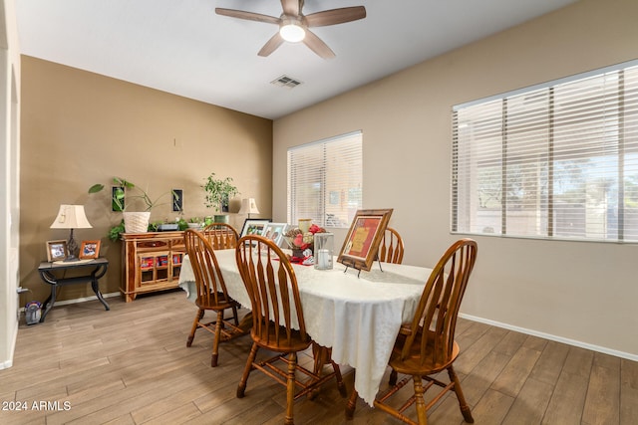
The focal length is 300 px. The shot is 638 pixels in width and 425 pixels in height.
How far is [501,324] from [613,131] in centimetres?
188

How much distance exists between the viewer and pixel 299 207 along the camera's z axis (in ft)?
17.0

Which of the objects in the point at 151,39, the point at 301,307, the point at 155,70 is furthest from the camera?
the point at 155,70

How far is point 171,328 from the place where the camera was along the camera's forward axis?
2.78 metres

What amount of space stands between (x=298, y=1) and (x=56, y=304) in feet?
13.5

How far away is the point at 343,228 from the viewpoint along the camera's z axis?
4.37m

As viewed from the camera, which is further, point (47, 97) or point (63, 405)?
point (47, 97)

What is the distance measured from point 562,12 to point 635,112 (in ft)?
3.41

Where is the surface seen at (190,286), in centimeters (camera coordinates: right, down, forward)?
(-111, 64, 258)

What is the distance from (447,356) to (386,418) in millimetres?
525

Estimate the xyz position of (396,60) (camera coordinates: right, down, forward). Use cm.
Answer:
(88, -173, 336)

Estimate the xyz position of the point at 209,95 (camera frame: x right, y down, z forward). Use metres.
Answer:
(-1.62, -1.74, 4.39)

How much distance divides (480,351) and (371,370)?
62.5 inches

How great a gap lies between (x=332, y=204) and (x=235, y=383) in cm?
304

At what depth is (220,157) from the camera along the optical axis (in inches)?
192

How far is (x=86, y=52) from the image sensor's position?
3227mm

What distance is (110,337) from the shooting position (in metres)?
2.58

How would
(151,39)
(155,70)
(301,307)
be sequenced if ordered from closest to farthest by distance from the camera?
(301,307)
(151,39)
(155,70)

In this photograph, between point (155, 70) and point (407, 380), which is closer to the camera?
point (407, 380)

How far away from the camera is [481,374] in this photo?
2.02 metres

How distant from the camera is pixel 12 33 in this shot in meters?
2.37

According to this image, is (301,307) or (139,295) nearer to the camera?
(301,307)

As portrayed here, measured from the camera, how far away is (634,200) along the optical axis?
88.3 inches
